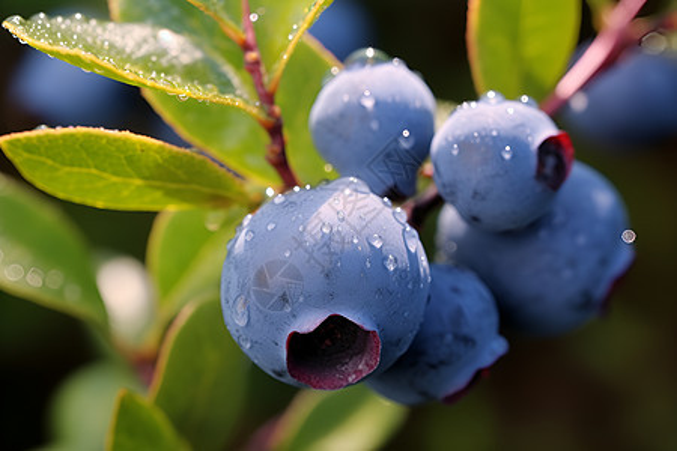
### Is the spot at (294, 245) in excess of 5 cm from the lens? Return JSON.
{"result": true}

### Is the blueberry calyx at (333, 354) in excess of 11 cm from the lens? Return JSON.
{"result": false}

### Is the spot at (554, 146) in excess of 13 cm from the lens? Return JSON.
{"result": false}

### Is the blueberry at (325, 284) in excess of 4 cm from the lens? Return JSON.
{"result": true}

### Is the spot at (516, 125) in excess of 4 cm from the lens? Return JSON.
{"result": true}

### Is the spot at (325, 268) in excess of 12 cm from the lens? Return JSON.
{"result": false}

